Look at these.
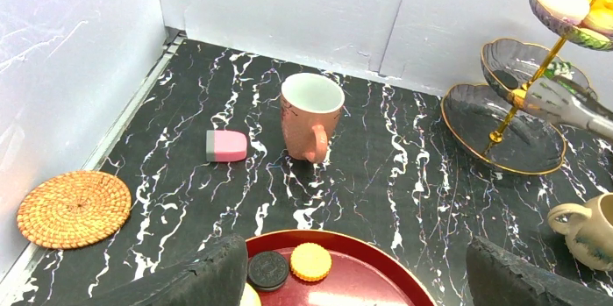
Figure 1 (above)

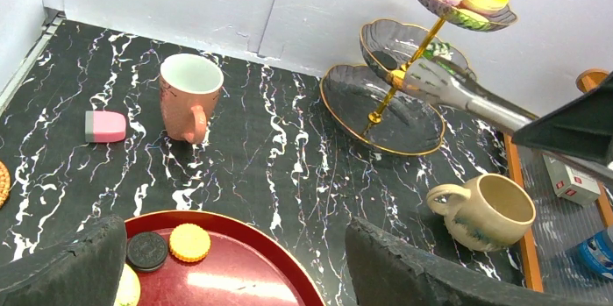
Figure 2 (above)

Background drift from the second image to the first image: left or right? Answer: Right.
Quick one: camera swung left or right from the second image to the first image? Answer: Left.
